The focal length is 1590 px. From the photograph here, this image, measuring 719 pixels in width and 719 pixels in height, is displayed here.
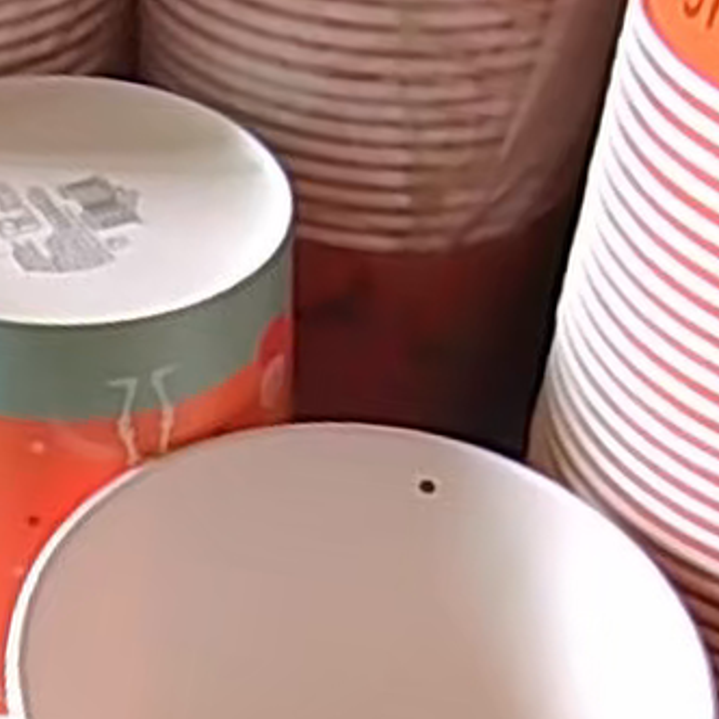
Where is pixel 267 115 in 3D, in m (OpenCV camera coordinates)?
(-0.028, -0.074, 0.481)

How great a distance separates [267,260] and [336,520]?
0.08 metres

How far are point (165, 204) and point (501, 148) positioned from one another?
102mm

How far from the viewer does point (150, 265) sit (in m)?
0.43

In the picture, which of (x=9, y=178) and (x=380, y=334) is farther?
(x=380, y=334)

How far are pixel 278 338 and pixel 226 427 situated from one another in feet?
0.10

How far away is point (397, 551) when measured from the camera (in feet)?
1.50

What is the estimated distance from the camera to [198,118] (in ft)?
1.60

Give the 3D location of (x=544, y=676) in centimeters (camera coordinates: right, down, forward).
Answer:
(5.2, 9.0, 45.5)

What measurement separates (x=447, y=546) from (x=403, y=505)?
0.02 meters

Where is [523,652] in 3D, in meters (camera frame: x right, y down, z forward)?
(0.046, 0.083, 0.456)

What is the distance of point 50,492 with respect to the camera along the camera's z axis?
16.59 inches

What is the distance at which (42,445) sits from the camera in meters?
0.41

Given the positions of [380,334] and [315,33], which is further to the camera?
[380,334]

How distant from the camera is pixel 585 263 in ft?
1.52

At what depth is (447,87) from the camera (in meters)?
0.48

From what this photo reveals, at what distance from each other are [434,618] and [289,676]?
0.05 meters

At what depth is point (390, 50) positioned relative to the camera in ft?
1.55

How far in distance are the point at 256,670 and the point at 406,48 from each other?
0.19 meters

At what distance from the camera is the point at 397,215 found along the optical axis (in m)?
0.50
